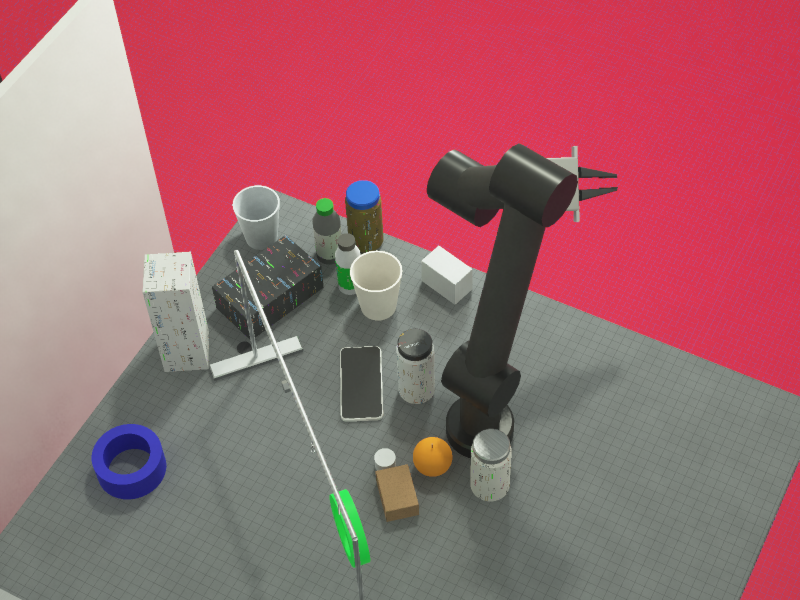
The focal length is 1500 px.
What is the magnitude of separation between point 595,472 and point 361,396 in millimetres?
407

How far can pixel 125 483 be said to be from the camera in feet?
7.813

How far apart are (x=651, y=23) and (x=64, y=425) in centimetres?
196.9

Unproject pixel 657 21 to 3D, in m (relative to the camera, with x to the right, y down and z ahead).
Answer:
(0.695, -0.752, 4.060)

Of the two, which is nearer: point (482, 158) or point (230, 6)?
point (482, 158)

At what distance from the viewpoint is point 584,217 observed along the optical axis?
3659mm

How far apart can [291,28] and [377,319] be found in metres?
1.683

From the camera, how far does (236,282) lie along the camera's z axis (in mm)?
2594

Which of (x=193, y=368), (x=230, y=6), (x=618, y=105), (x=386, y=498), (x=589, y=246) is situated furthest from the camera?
(x=230, y=6)

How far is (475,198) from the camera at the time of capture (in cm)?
220.6

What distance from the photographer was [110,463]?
2460 millimetres

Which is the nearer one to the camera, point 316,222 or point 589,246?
point 316,222

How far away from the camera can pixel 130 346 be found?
3169 mm

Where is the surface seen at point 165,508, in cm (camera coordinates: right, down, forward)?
(-37.5, 33.4, 240.7)

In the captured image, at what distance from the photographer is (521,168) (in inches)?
81.82

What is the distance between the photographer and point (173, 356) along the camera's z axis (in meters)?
2.528

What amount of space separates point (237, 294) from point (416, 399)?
1.190 ft
